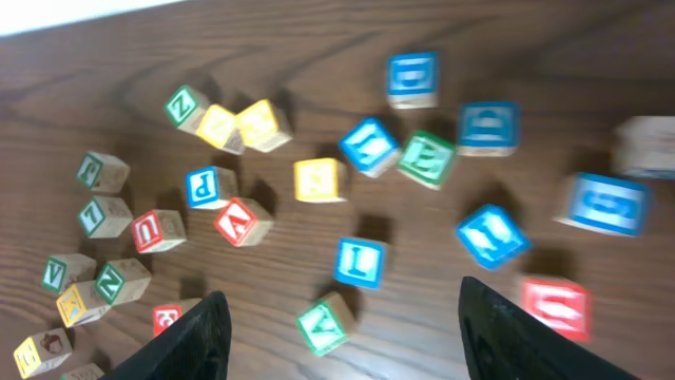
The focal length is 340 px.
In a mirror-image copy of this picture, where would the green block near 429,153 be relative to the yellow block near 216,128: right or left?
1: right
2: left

2

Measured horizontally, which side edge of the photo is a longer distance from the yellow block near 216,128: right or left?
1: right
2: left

1

